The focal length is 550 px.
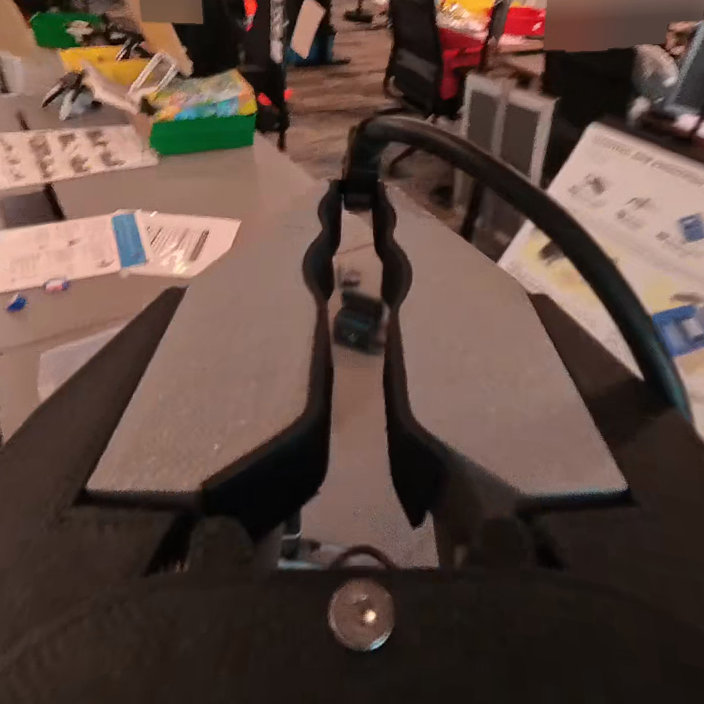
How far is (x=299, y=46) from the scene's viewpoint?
423.2 centimetres

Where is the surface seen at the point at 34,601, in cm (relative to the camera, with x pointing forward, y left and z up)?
(6.1, 3.1, -2.3)

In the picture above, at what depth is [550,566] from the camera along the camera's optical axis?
0.214 ft

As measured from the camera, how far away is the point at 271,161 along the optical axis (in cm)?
143.3

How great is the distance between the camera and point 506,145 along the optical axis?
0.98 m

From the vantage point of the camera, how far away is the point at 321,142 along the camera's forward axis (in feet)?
10.88

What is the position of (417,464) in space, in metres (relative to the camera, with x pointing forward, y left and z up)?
(0.077, -0.009, -0.013)

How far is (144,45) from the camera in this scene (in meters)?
1.99

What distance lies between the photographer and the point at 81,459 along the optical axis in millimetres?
72

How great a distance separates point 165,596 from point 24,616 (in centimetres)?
1.5

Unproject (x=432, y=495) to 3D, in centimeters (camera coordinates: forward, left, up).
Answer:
(7.8, -1.1, -1.7)

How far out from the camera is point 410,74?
2812 millimetres

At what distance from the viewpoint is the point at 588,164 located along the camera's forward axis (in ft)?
1.87

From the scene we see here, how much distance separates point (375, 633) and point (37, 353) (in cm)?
96.8
